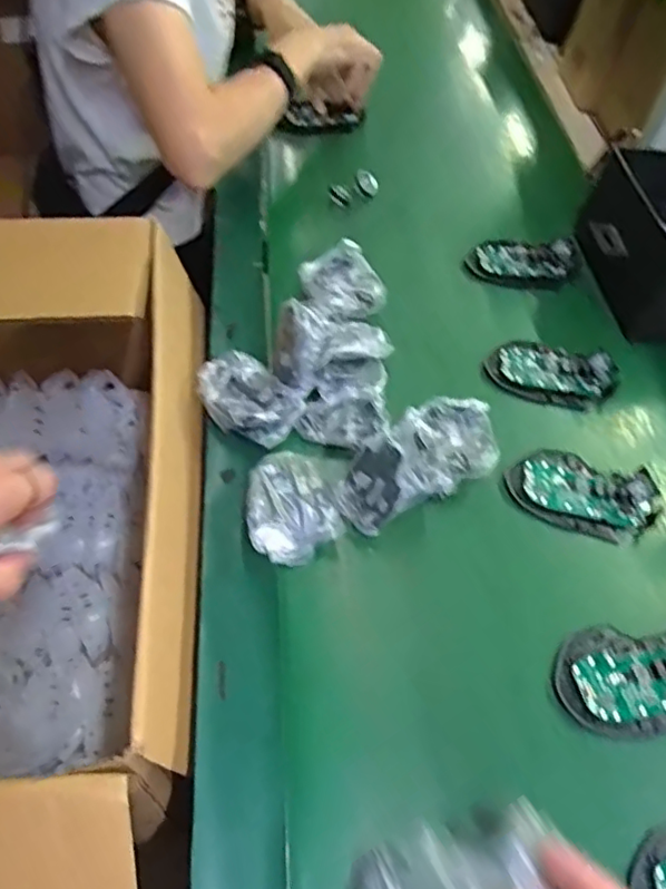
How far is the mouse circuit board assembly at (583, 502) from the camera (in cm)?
51.7
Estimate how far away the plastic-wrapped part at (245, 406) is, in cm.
53.7
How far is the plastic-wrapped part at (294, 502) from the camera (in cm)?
47.7
